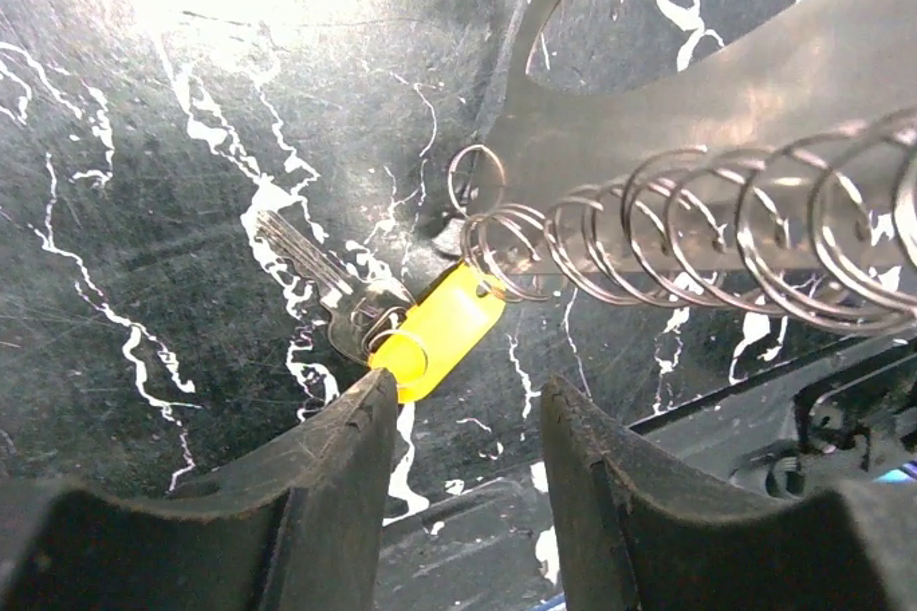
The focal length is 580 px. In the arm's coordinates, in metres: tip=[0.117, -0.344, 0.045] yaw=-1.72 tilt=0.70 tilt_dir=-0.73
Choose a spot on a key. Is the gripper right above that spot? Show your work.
Key: pixel (369, 304)
Spot straight below the gripper: (442, 363)
Error right in the picture ≈ -0.017 m
Error up in the picture ≈ 0.016 m
Picture right, in the arm's axes = (cos(yaw), sin(yaw)) = (cos(-1.72), sin(-1.72)) = (-0.149, -0.989)
Picture up, in the arm's axes = (-sin(yaw), cos(yaw)) = (0.989, -0.149)
Move = error right * picture right + error up * picture up = -0.017 * (-0.149, -0.989) + 0.016 * (0.989, -0.149) = (0.018, 0.014) m
Target = tip + move = (0.117, -0.344) + (0.018, 0.014) = (0.135, -0.330) m
Distance to move = sqrt(0.018^2 + 0.014^2) = 0.023 m
Lined up (within 0.02 m)? 0.023 >= 0.02, so no
